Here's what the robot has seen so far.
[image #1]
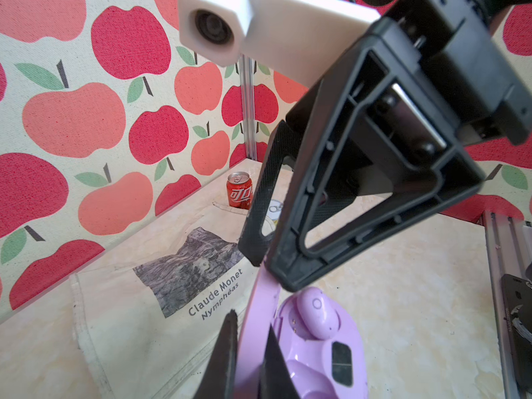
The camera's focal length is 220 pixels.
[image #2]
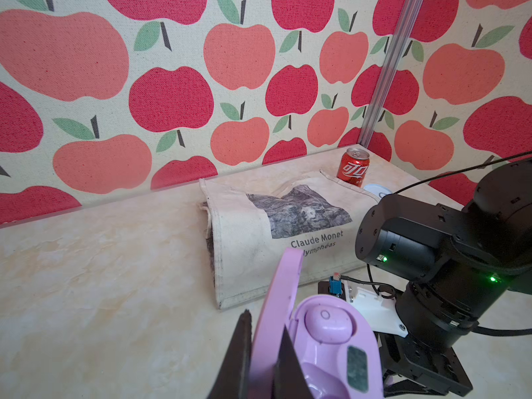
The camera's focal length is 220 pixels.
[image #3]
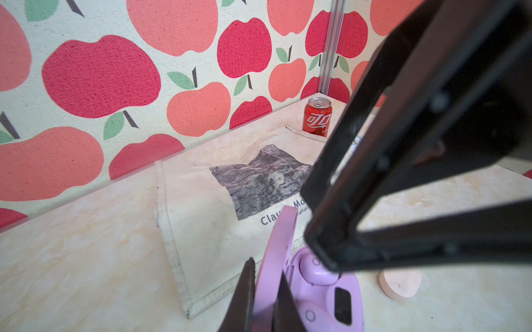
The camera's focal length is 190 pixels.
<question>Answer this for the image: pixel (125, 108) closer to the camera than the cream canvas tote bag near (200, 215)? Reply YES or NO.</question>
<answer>NO</answer>
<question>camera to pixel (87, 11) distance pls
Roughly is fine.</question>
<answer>Around 0.32 m</answer>
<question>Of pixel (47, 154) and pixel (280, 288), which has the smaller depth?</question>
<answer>Pixel (280, 288)</answer>
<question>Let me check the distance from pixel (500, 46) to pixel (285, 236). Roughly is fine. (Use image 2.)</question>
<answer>Around 0.69 m</answer>
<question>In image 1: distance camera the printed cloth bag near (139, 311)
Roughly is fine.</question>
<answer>Around 0.30 m</answer>
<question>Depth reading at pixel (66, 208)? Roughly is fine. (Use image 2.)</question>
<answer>Around 0.50 m</answer>
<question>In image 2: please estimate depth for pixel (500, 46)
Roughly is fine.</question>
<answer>Around 0.55 m</answer>
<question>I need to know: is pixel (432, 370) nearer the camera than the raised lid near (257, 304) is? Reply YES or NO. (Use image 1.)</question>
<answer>NO</answer>
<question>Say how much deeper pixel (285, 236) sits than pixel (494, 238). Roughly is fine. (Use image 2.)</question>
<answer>Around 0.20 m</answer>
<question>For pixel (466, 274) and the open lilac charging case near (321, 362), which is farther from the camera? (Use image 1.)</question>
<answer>Pixel (466, 274)</answer>
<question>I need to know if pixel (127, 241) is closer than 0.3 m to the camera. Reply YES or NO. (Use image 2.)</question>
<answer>NO</answer>
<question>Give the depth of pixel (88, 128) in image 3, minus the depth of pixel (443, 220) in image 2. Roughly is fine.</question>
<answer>0.19 m</answer>
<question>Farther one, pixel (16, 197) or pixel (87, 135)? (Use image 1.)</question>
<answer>Pixel (87, 135)</answer>
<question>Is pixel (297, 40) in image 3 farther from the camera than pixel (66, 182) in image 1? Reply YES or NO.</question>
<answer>YES</answer>
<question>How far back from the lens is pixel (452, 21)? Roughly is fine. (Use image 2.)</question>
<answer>Around 0.61 m</answer>
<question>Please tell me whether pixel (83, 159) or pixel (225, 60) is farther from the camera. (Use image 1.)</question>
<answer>Pixel (83, 159)</answer>
